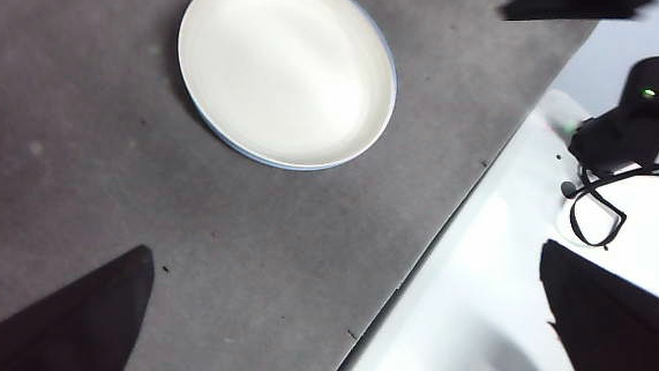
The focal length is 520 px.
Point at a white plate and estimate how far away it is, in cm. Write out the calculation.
Pixel: (285, 67)
Edge pixels: (182, 17), (388, 121)
Apparent size = sqrt((388 - 182)^2 + (121 - 17)^2) = 231 px
Actual size: about 20.6 cm
Distance from the camera = focal length * actual size / apparent size = 520 * 20.6 / 231 = 46.4 cm
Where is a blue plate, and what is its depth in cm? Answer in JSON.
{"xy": [230, 141], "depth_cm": 44.2}
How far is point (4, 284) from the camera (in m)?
0.367
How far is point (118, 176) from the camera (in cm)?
41.7
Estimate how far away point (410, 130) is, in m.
0.531
